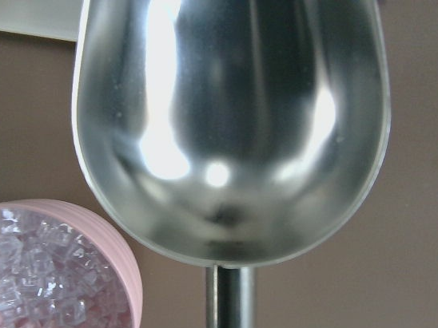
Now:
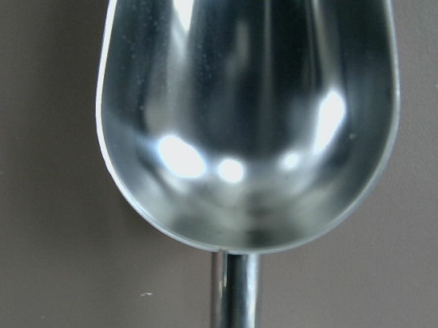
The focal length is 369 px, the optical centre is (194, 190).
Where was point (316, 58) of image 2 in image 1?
moved
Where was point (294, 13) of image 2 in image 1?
moved
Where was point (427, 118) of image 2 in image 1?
out of view
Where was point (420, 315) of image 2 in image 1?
out of view
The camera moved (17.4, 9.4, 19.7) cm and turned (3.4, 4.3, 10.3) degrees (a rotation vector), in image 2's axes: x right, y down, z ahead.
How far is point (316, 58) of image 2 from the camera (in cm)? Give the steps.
Match in image 1: it moved, so can't triangulate
Depth ≈ 13.7 cm
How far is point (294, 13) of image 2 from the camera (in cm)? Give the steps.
Match in image 1: it moved, so can't triangulate
Depth ≈ 13.7 cm
